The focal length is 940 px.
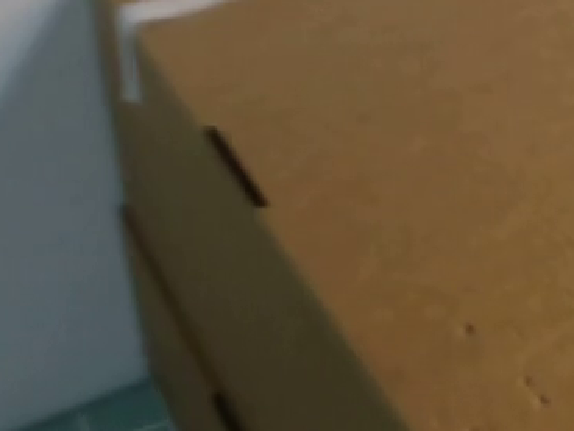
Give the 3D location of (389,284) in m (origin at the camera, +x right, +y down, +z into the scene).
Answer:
(0.033, 0.023, 0.305)

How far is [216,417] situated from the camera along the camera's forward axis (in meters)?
0.474

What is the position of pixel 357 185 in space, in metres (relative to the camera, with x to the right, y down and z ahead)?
(0.026, -0.011, 0.343)

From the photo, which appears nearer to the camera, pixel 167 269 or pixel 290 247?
pixel 290 247

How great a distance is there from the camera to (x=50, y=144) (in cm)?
50.8

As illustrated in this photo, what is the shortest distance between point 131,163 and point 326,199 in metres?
0.184

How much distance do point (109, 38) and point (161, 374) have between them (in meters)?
0.223

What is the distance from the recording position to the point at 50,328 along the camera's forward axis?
0.582 meters

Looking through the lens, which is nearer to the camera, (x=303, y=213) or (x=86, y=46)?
(x=303, y=213)

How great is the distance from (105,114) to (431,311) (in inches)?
10.75

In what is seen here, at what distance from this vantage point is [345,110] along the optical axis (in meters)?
0.377

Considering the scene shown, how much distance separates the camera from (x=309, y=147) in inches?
14.17

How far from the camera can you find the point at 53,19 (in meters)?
0.470

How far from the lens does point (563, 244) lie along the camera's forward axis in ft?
1.036

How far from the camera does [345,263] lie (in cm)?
31.4

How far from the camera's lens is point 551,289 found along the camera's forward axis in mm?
300

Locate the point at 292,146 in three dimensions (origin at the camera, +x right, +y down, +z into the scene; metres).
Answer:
(0.002, -0.026, 0.361)

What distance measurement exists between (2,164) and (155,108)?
12.7cm

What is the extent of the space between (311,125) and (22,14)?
0.173 metres

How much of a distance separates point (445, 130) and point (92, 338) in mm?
320
